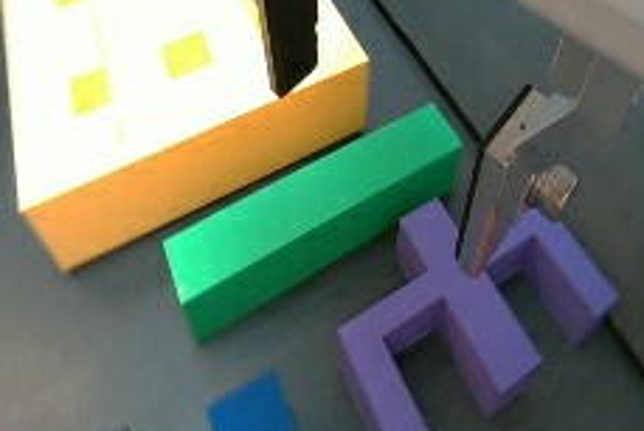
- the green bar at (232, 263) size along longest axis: 7.8 inches
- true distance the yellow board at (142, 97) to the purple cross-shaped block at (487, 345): 9.9 inches
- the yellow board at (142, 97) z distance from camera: 11.5 inches
